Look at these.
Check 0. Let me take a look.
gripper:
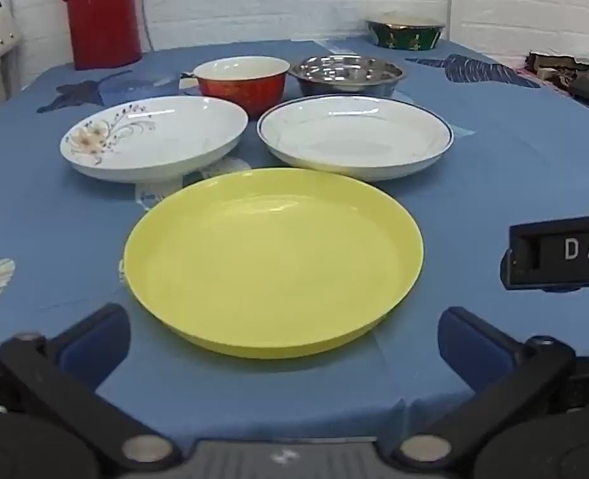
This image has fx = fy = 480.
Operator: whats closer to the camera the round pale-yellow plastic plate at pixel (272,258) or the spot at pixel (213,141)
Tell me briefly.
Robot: The round pale-yellow plastic plate at pixel (272,258) sits closer.
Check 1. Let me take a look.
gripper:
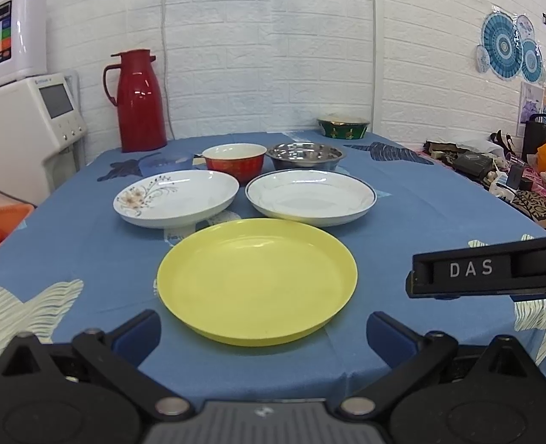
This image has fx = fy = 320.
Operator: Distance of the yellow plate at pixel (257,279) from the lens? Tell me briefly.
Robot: I'd say 11.6 inches.
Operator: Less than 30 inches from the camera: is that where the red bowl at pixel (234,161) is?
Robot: Yes.
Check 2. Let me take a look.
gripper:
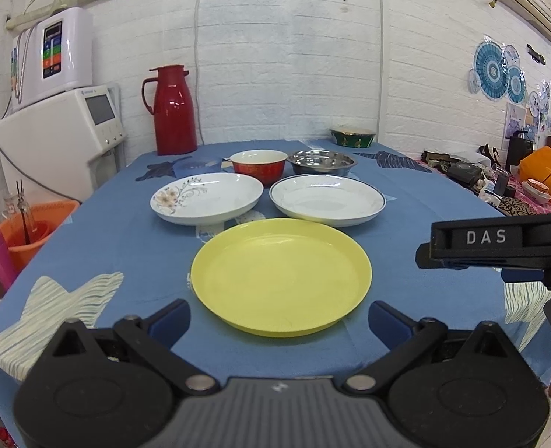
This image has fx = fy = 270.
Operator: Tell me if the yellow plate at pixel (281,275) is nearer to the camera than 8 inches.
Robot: No.
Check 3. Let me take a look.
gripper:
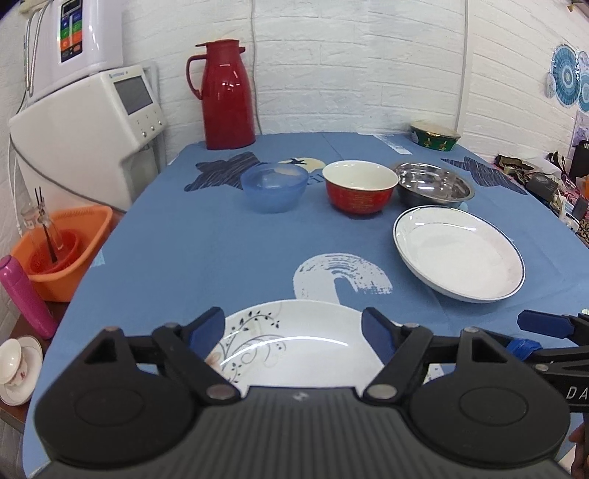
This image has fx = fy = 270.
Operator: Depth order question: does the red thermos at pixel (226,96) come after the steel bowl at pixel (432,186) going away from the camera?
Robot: Yes.
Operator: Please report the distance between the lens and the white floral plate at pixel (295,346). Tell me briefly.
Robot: Around 8.3 inches.
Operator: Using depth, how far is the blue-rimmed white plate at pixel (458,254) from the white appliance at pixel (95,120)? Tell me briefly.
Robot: They're about 29.3 inches apart.
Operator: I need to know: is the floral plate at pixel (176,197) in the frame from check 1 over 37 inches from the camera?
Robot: No.
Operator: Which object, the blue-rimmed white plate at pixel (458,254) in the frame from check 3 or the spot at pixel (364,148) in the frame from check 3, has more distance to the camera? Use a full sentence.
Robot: The spot at pixel (364,148) in the frame from check 3 is further.
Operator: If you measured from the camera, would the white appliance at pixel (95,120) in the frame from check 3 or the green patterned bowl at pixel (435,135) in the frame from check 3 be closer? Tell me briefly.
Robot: That's the white appliance.
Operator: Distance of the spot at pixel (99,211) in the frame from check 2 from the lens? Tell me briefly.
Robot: Roughly 17.4 inches.
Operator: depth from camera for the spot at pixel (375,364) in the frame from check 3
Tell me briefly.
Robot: Estimated at 7.8 inches.
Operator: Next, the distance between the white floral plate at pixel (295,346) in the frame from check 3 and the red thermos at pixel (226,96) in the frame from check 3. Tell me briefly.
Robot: Around 24.2 inches.
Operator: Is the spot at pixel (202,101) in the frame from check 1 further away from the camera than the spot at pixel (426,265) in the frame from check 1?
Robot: Yes.
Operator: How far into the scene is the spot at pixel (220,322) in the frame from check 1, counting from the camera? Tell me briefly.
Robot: 9.6 inches.
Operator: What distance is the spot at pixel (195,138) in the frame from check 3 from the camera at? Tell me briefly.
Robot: About 29.1 inches from the camera.
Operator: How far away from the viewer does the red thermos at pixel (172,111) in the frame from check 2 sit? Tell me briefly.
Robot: Close to 29.8 inches.
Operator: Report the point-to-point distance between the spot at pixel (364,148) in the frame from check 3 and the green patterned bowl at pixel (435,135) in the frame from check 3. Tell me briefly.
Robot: Estimated: 8.6 inches.
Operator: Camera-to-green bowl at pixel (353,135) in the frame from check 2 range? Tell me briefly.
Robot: Looks like 32.5 inches.
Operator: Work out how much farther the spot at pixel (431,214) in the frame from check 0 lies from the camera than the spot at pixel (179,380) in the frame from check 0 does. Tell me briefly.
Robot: It's 4.8 inches farther away.
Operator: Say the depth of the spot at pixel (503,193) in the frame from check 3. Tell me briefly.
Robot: It's roughly 18.8 inches from the lens.
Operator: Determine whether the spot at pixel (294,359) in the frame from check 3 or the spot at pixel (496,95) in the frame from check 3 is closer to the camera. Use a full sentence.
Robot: The nearer one is the spot at pixel (294,359) in the frame from check 3.
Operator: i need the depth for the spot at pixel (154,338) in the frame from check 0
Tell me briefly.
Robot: 9.6 inches.
